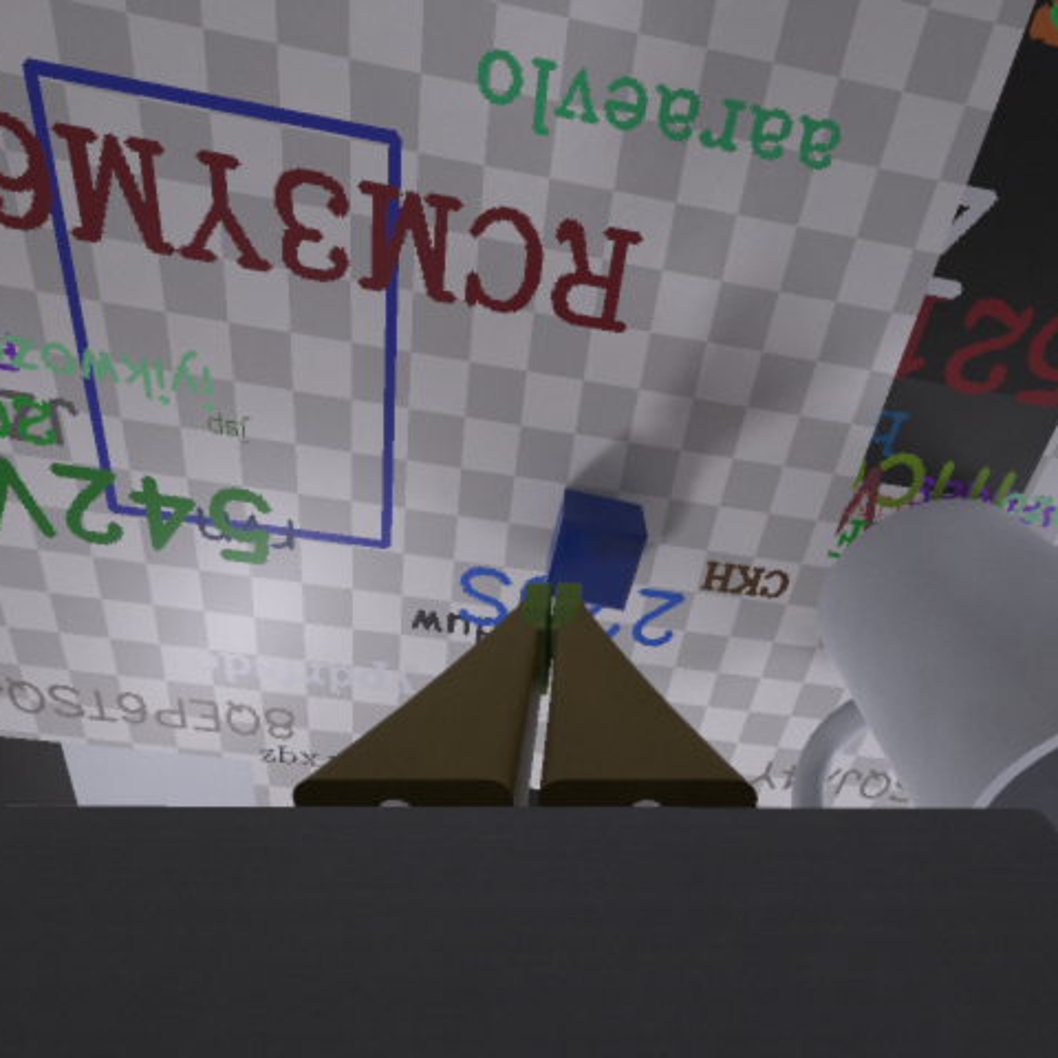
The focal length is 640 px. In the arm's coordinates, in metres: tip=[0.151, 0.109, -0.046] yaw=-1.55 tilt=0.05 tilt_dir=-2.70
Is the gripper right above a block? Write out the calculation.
Block: pixel (596, 547)
Spot straight below the gripper: (557, 575)
Gap right in the picture ≈ 0.010 m
Gap up in the picture ≈ 0.009 m
Picture right, in the arm's axes = (cos(yaw), sin(yaw)) = (cos(-1.55), sin(-1.55)) = (0.021, -1.000)
Picture up, in the arm's axes = (-sin(yaw), cos(yaw)) = (1.000, 0.021)
Move = gap right × picture right + gap up × picture up = 0.010 × (0.021, -1.000) + 0.009 × (1.000, 0.021) = (0.009, -0.010) m
Goal = tip + move = (0.151, 0.109) + (0.009, -0.010) = (0.160, 0.099) m
Length of the move = √(0.009² + (-0.010)²) = 0.013 m
Lined up (within 0.02 m)? 0.013 < 0.02, so yes
